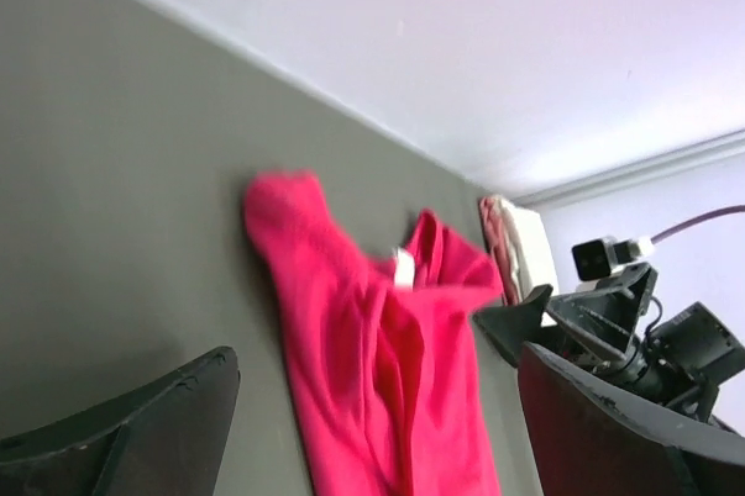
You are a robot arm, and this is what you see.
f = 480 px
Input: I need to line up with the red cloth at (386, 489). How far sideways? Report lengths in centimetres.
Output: About 0.6 centimetres to the right.
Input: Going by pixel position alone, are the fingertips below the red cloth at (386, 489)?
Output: No.
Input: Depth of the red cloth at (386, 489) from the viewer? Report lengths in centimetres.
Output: Estimated at 21.9 centimetres.
